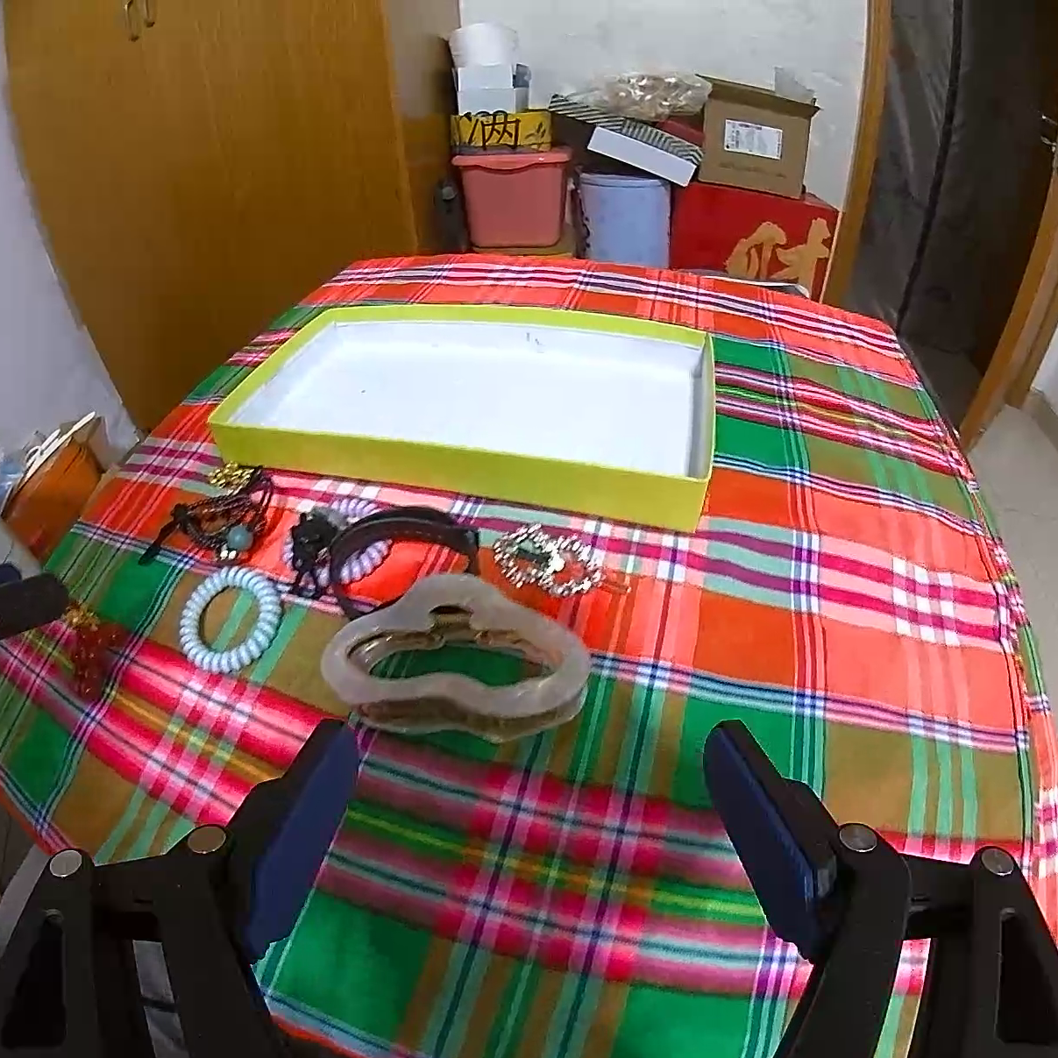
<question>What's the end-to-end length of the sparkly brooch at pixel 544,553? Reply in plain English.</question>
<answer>Looks like 2.0 inches.</answer>
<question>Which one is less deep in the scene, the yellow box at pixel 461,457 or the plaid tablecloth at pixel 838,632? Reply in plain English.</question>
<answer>The plaid tablecloth is in front.</answer>
